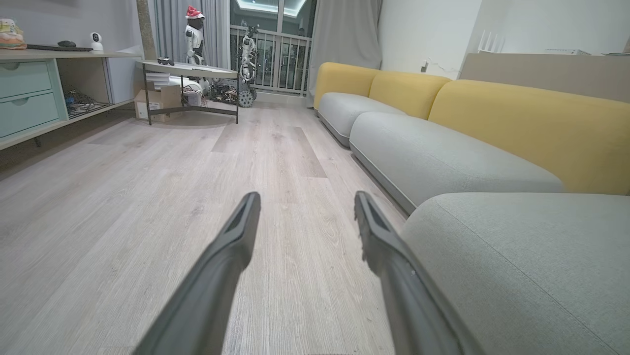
The depth at the spot at pixel (95, 29) is 1.84m.
Along the optical axis, the spot at pixel (426, 90) lies beyond the spot at pixel (397, 116) by 0.26m.
distance from the spot at pixel (139, 55) to the spot at pixel (135, 161) is roughly 1.11m
Of the spot at pixel (247, 307) and the spot at pixel (135, 161), the more distant from the viewpoint is the spot at pixel (135, 161).
From the lens, the spot at pixel (139, 55) is about 1.87m away.
Looking through the camera, the spot at pixel (51, 115) is about 1.15m away.
